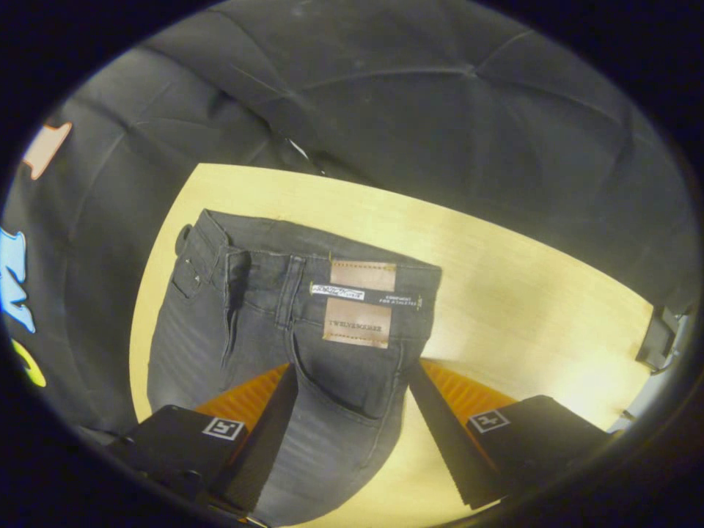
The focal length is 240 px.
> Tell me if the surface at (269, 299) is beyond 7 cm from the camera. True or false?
true
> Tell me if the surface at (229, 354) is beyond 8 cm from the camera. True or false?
true
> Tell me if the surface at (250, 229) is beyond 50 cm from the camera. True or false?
false
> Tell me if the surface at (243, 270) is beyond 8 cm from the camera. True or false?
true
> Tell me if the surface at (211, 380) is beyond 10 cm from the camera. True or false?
true
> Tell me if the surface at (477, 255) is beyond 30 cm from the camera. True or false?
false
